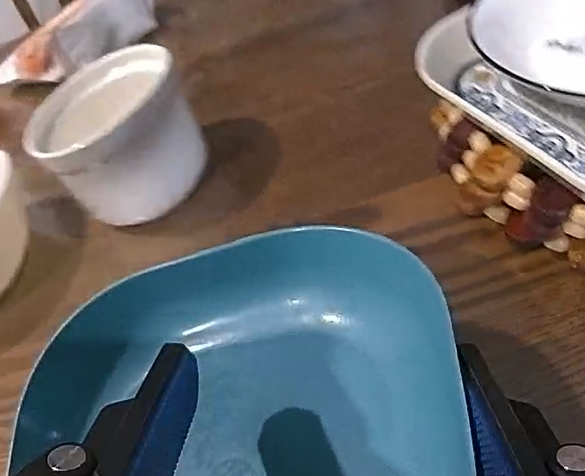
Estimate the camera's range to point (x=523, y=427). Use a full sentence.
The scene depth at point (x=523, y=427) is 86 millimeters.
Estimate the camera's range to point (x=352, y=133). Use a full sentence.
The scene depth at point (x=352, y=133) is 264 millimeters.
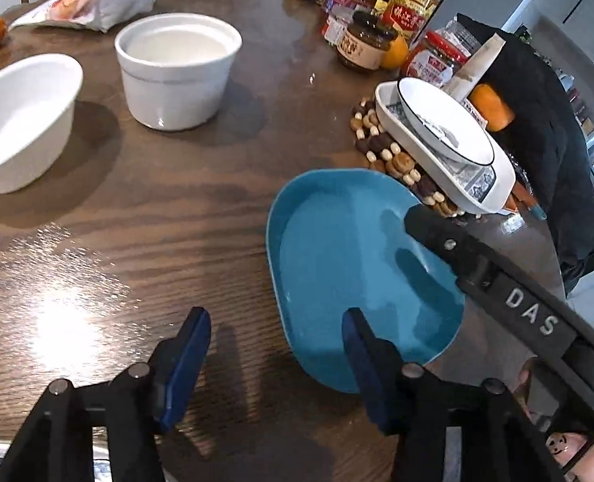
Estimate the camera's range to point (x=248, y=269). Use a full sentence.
The scene depth at point (x=248, y=269) is 160 millimeters.
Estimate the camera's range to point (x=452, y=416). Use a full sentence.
The scene depth at point (x=452, y=416) is 66 millimeters.
